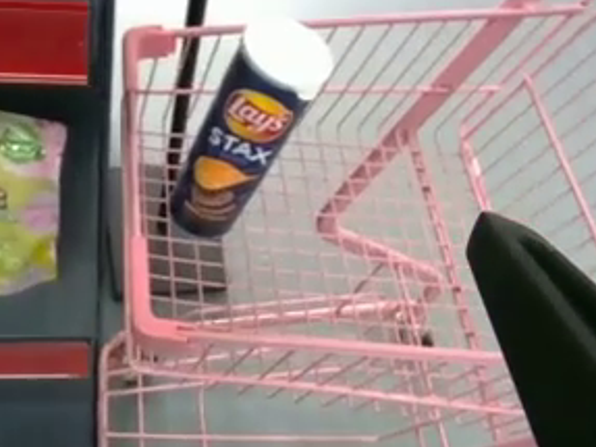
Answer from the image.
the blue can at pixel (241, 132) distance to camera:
0.529 metres
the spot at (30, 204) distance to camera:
0.564 metres
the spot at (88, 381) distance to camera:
1.012 metres
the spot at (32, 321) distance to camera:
0.640 metres
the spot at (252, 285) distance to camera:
1.306 metres
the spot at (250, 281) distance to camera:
1.301 metres
